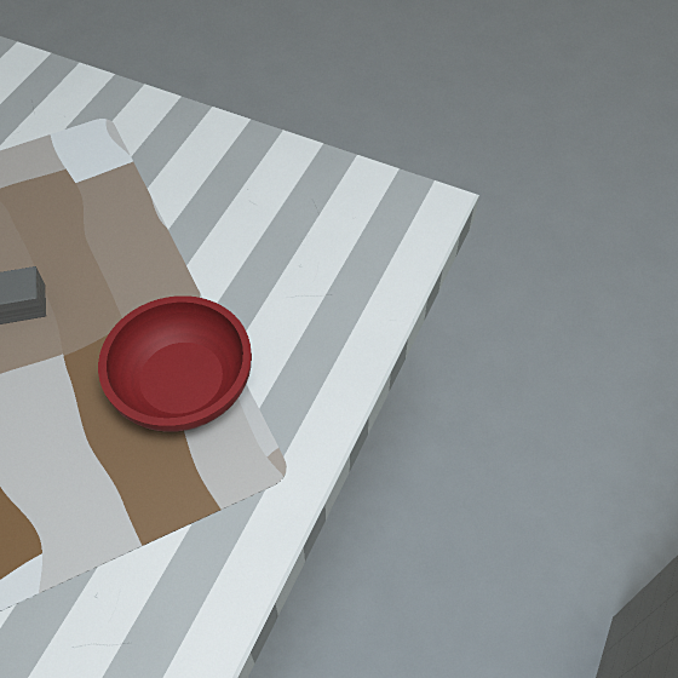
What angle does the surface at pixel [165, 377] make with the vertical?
90°

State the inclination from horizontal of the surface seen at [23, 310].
90°

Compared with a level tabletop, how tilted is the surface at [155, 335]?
40°

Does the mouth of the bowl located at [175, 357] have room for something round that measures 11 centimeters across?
No

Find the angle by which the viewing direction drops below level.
57°

